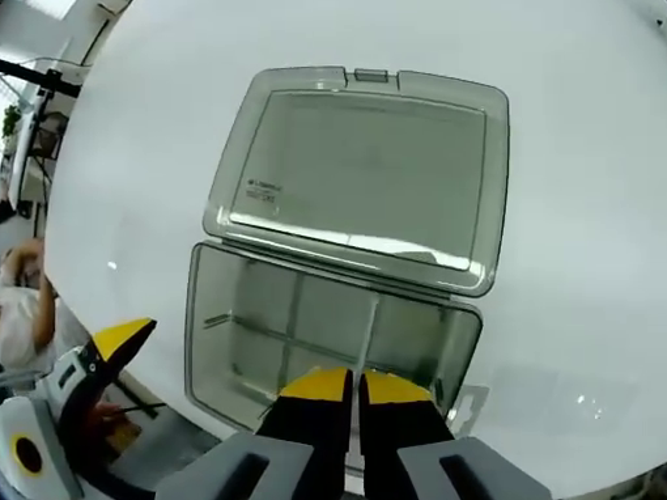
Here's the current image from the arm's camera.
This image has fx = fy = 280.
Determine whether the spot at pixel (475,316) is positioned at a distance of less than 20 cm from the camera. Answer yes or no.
yes

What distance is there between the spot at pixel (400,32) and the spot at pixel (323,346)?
23.8 cm

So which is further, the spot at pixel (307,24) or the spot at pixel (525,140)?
the spot at pixel (307,24)

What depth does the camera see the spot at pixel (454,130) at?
13.0 cm

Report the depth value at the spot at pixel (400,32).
16.0 cm

